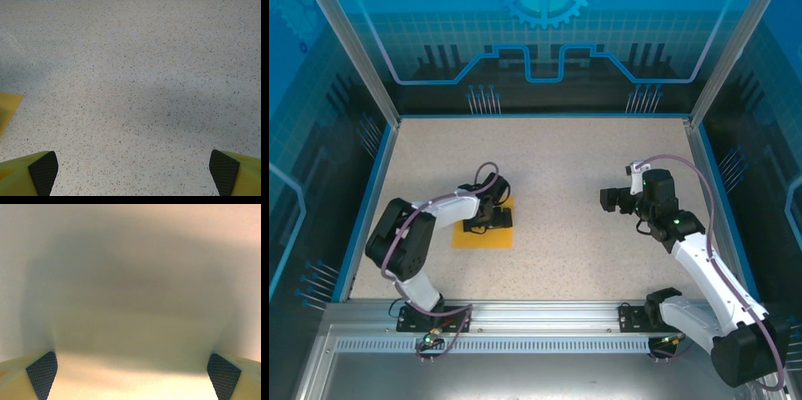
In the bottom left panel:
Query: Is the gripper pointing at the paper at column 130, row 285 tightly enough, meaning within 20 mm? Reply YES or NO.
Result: NO
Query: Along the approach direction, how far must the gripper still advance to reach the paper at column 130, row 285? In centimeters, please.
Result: 1.0
